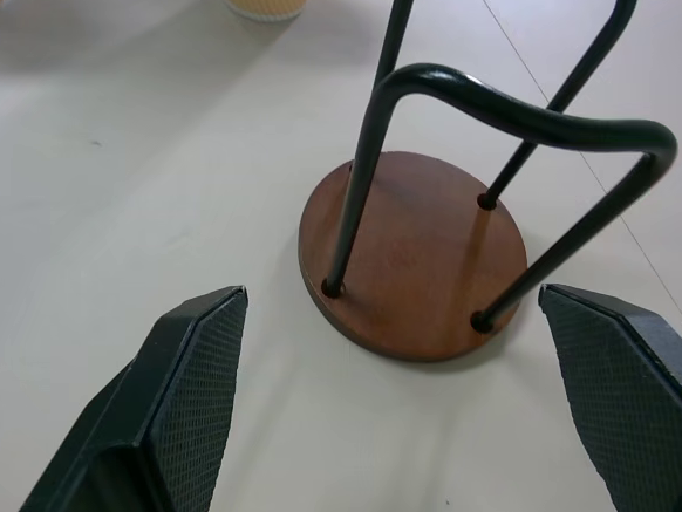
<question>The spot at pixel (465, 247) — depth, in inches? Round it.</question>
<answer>Estimated at 8 in.</answer>
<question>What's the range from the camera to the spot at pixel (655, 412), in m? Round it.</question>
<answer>About 0.07 m.</answer>
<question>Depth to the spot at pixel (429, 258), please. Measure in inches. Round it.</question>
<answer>Estimated at 8 in.</answer>
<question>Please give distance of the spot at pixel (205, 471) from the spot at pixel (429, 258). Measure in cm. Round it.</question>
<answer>Straight line: 15 cm.</answer>
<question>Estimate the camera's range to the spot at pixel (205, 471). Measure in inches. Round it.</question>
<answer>Roughly 3 in from the viewpoint.</answer>
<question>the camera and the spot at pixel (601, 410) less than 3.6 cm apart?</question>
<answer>No.</answer>
